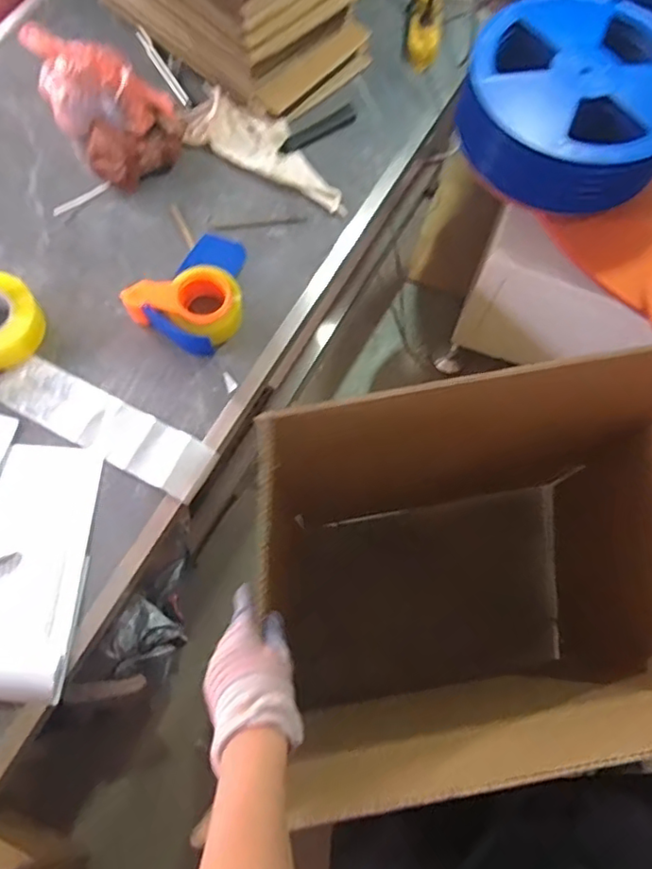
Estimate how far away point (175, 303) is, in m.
0.835
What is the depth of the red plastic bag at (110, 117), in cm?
93.4
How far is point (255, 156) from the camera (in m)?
0.929
